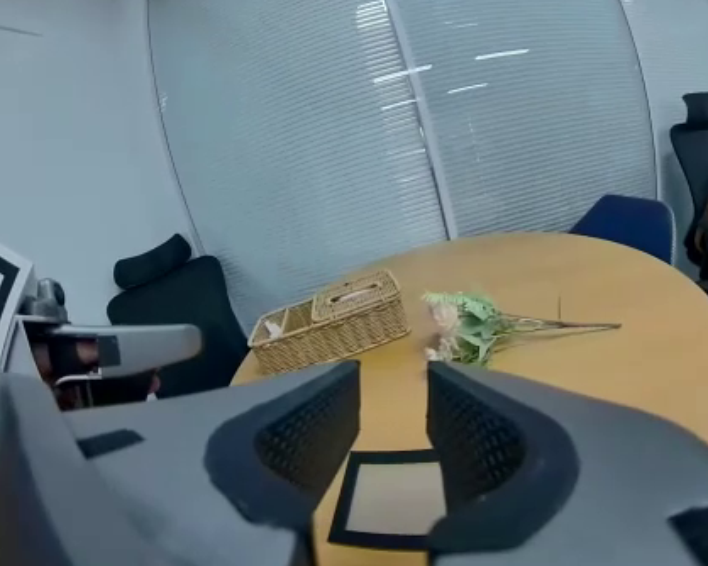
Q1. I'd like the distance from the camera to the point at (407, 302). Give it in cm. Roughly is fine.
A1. It's about 60 cm away.

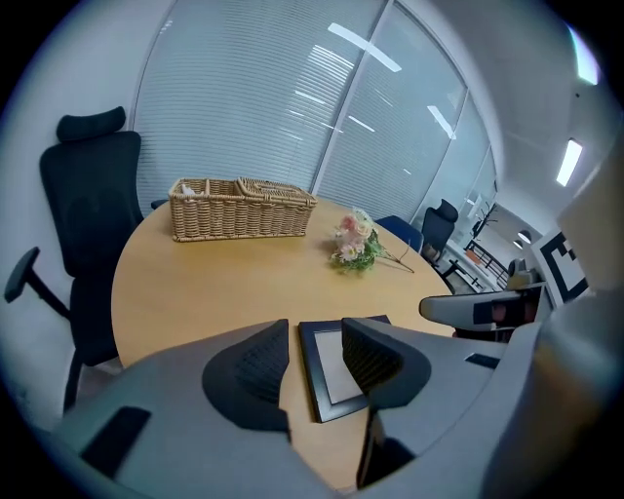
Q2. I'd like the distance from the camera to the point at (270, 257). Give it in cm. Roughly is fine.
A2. It's about 26 cm away.

